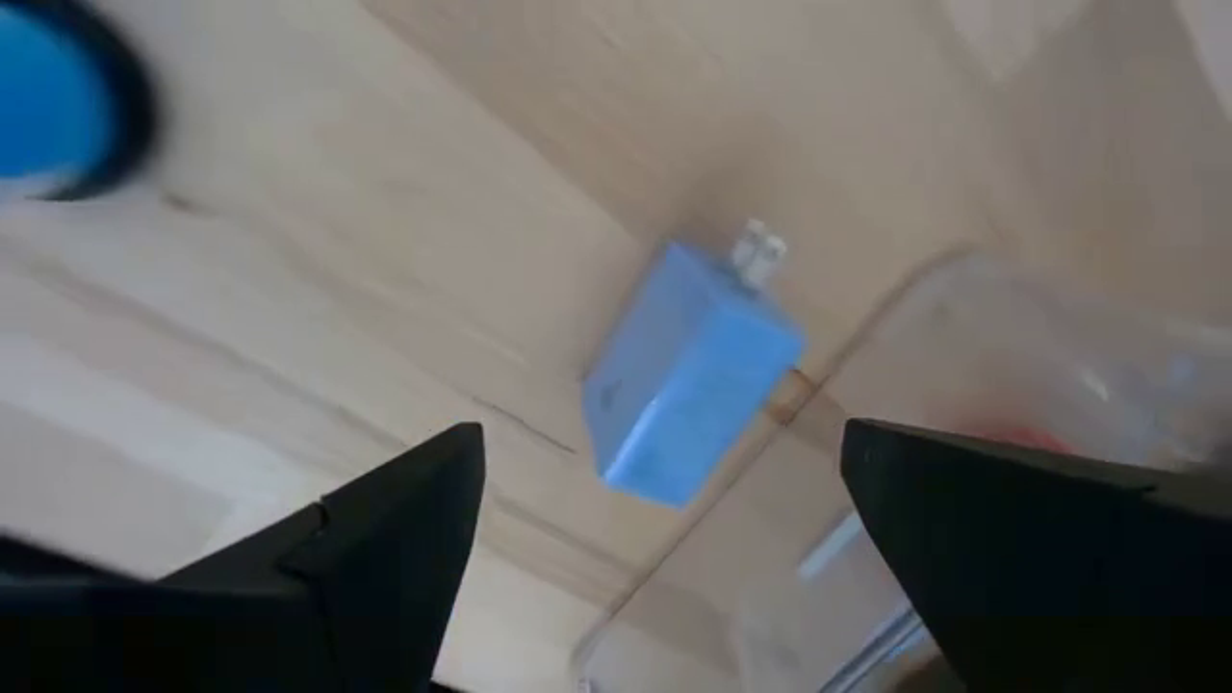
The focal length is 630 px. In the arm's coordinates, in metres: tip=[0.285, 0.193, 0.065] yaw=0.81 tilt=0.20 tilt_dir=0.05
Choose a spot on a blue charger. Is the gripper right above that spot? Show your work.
Blue charger: at (688, 393)
Going straight down, the gripper lands at: (611, 277)
Error right in the picture ≈ 0.012 m
Error up in the picture ≈ -0.013 m
Picture right, in the arm's axes = (cos(yaw), sin(yaw)) = (cos(0.81), sin(0.81)) = (0.689, 0.724)
Picture up, in the arm's axes = (-sin(yaw), cos(yaw)) = (-0.724, 0.689)
Move = error right × picture right + error up × picture up = 0.012 × (0.689, 0.724) + (-0.013) × (-0.724, 0.689) = (0.018, 0.000) m
New position = tip + move = (0.285, 0.193) + (0.018, 0.000) = (0.303, 0.193) m
Length of the move = √(0.018² + 0.000²) = 0.018 m
Lined up (within 0.02 m)? 0.018 < 0.02, so yes
